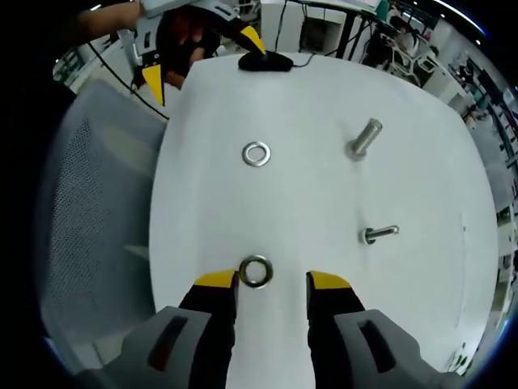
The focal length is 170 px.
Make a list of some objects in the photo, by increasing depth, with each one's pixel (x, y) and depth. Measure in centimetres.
1. silver metal bolt: [368, 236]; 16.3 cm
2. metal ring: [364, 238]; 16.7 cm
3. metal ring: [261, 259]; 17.2 cm
4. silver metal bolt: [356, 149]; 19.8 cm
5. metal ring: [248, 147]; 21.4 cm

